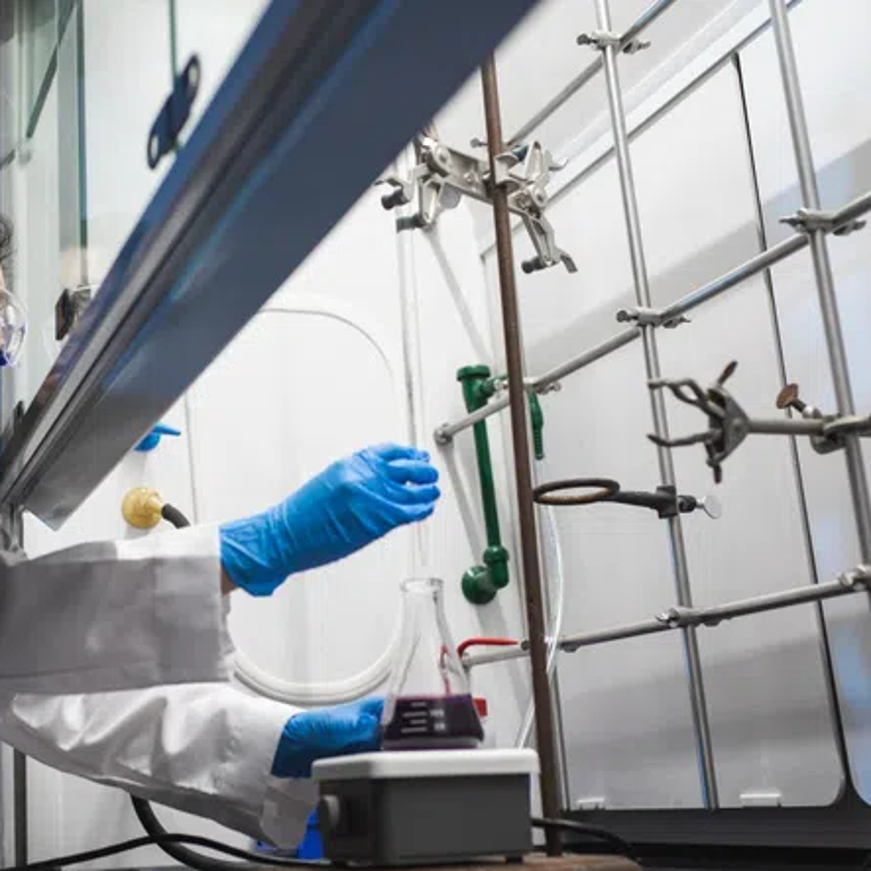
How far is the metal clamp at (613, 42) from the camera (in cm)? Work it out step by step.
Endpoints: (576, 38), (648, 47)
Actual span ≈ 11.0 cm
Span in pixels = √((648 − 576)² + (47 − 38)²) = 73 px
Focal length ≈ 1130 px
Depth = focal length × actual span / span in pixels = 1130 × 11.0 / 73 = 170.3 cm
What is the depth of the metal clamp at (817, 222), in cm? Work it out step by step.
Endpoints: (779, 218), (864, 227)
Actual span ≈ 10.0 cm
Span in pixels = √((864 − 779)² + (227 − 218)²) = 85 px
Depth = focal length × actual span / span in pixels = 1130 × 10.0 / 85 = 132.9 cm
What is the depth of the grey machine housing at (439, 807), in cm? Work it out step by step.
Endpoints: (317, 811), (533, 805)
Actual span ≈ 17.0 cm
Span in pixels = √((533 − 317)² + (811 − 805)²) = 216 px
Depth = focal length × actual span / span in pixels = 1130 × 17.0 / 216 = 88.9 cm
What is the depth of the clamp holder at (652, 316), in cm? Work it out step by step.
Endpoints: (616, 319), (689, 317)
Actual span ≈ 10.6 cm
Span in pixels = √((689 − 616)² + (319 − 317)²) = 73 px
Depth = focal length × actual span / span in pixels = 1130 × 10.6 / 73 = 164.1 cm
